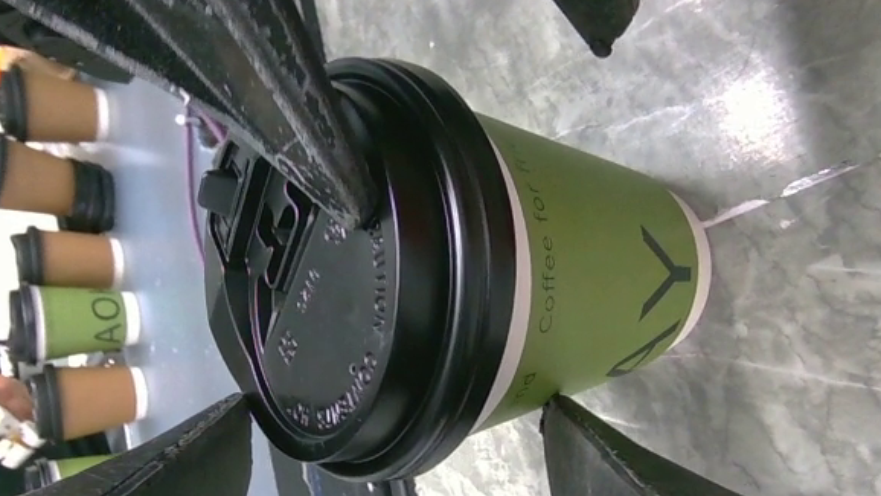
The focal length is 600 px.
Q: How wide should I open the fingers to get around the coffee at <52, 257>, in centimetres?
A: 6.4
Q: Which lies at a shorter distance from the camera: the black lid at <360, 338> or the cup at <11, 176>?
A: black lid
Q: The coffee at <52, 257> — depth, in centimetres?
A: 66.1
